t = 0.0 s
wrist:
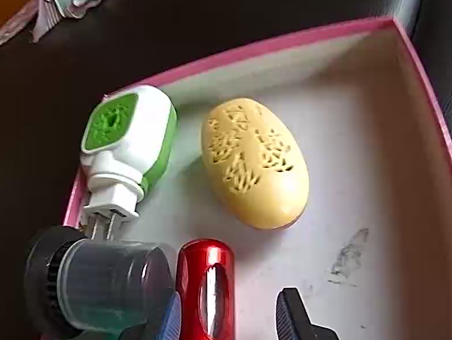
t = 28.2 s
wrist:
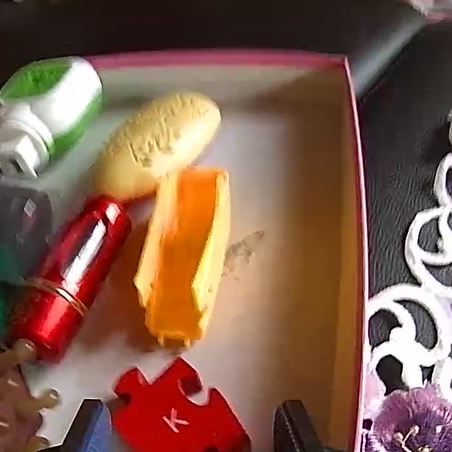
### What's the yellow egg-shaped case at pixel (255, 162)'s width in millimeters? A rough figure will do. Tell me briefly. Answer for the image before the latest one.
Around 43 mm across.

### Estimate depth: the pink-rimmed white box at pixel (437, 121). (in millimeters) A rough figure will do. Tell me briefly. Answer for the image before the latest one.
Maybe 121 mm.

